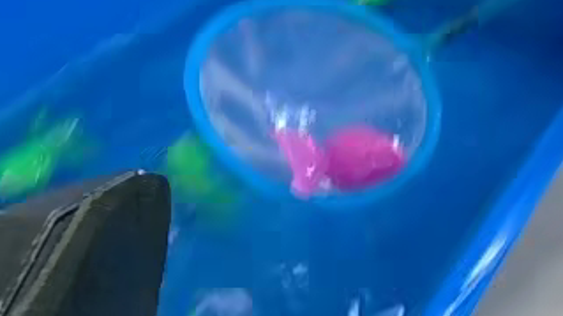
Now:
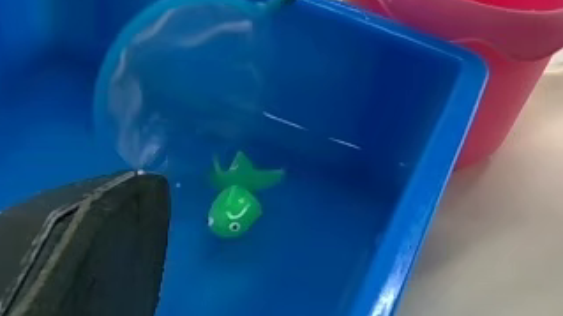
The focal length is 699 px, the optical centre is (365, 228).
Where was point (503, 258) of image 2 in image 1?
out of view
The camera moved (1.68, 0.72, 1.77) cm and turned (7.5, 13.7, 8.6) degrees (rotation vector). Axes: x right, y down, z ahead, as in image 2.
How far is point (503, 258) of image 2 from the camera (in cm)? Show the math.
Same point in image 1: out of view, so can't triangulate
Depth by eye: about 30.5 cm
